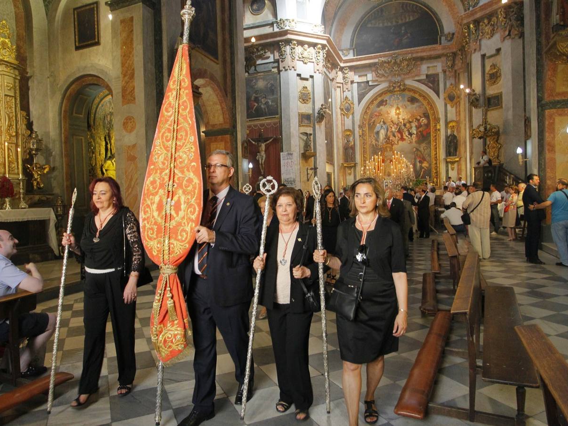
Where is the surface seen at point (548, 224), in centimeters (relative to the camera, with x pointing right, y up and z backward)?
(713, -30, -1120)

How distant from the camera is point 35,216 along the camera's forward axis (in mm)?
9378

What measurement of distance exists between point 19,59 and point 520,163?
17948 millimetres

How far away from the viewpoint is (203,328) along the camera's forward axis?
294 cm

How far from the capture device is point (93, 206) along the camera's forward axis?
3303 mm

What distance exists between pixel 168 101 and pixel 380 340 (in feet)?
7.39

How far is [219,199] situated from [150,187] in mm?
517

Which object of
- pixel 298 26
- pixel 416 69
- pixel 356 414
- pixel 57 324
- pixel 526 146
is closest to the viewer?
pixel 356 414

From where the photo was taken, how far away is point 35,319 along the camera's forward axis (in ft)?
12.0

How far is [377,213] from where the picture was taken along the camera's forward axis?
2771 mm

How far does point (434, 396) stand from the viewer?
3.23 metres

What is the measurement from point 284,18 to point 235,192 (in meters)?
19.1

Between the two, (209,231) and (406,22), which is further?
(406,22)

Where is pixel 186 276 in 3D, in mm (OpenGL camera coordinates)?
(-706, -462, -2934)

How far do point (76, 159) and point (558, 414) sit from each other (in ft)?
39.4

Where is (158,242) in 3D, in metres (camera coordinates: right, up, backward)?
(-0.89, -0.21, -2.87)

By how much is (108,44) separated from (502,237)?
1336 centimetres

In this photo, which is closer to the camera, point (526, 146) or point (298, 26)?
point (526, 146)

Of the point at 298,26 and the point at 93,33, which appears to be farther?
the point at 298,26

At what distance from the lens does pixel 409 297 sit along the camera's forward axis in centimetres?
633

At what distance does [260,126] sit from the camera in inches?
778

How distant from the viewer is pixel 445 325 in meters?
4.26

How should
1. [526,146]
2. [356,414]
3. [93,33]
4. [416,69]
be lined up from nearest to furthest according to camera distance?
[356,414] → [93,33] → [526,146] → [416,69]
